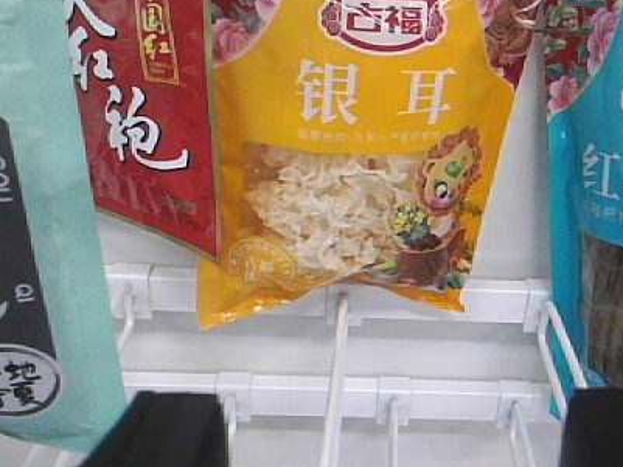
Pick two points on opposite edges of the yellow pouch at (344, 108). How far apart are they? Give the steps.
Physical span ≈ 16.9 cm
Edges: (216, 99), (505, 121)
Apparent span = √((505 − 216)² + (121 − 99)²) = 290 px
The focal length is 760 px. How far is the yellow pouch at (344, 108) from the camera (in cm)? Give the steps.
Depth = focal length × physical span ÷ apparent span = 760 × 16.9 ÷ 290 = 44.3 cm
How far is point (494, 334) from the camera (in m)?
0.59
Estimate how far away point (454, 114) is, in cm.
43.6
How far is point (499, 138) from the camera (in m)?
0.47
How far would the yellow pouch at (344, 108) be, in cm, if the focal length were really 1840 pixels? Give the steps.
Depth = focal length × physical span ÷ apparent span = 1840 × 16.9 ÷ 290 = 107.2 cm
